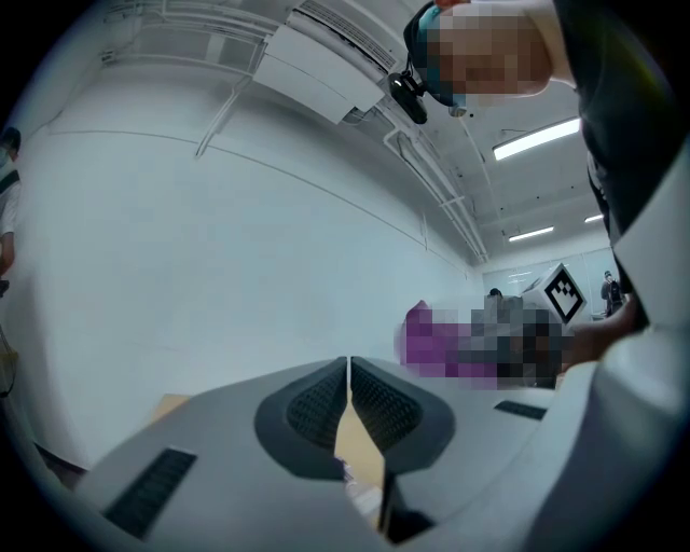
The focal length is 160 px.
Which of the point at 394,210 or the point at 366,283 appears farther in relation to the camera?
the point at 394,210

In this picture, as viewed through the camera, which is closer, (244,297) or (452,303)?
(244,297)

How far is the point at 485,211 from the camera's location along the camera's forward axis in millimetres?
3001

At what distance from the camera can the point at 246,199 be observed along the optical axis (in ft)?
2.670

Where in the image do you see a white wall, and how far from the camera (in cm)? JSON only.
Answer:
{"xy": [217, 248], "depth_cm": 69.7}

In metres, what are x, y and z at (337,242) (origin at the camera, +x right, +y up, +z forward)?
(-0.052, 0.253, 1.172)

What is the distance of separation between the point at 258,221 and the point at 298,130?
0.985 m

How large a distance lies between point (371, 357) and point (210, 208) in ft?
4.704

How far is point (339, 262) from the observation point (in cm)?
114.8

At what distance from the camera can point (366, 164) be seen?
1.592 meters

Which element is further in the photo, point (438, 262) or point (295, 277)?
point (438, 262)

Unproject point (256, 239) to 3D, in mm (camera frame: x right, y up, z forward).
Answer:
(-494, 204, 826)

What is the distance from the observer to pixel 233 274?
73.1 cm

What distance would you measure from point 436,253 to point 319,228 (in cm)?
193.6

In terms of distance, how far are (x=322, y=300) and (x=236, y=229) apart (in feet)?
2.144

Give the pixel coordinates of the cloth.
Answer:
[423,340]

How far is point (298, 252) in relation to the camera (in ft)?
3.184

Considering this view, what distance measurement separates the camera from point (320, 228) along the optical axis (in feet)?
3.607

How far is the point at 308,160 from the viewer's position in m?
1.127
